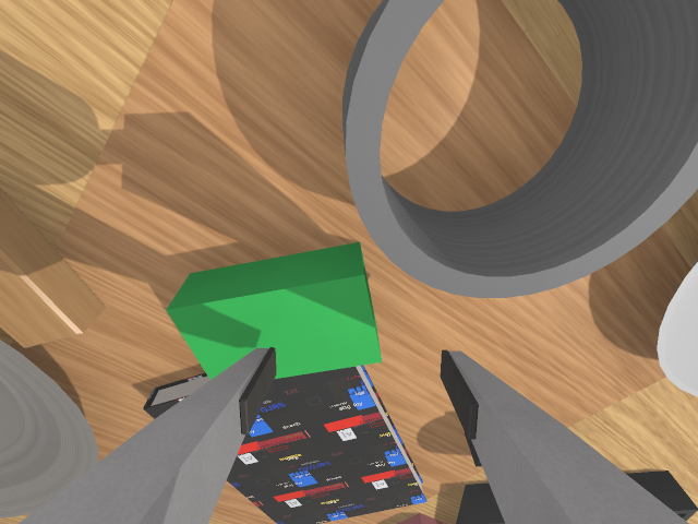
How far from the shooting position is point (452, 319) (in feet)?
0.562

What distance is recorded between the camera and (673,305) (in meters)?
0.139

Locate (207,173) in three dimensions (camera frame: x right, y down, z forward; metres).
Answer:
(-0.054, -0.034, 0.127)

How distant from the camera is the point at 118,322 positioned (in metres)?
0.165

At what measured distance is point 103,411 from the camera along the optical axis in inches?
7.93

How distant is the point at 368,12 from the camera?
0.103m

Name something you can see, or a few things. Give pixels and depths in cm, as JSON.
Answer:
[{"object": "book", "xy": [316, 449], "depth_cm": 20.6}, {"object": "block", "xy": [281, 312], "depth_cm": 13.2}]

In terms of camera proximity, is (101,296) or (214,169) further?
(101,296)

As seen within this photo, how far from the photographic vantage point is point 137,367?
0.598 feet

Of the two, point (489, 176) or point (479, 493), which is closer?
point (489, 176)

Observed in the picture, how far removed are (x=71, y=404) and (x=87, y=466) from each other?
0.205ft

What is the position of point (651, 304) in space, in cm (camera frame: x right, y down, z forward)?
(15.5, 2.1, 17.0)

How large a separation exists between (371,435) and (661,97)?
19.7 cm

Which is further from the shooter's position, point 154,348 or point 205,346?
point 154,348

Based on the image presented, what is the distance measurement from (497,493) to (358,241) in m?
0.097

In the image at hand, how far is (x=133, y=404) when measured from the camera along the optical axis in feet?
0.653

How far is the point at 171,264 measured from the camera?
0.148 meters

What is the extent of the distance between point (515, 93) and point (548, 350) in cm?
14.0
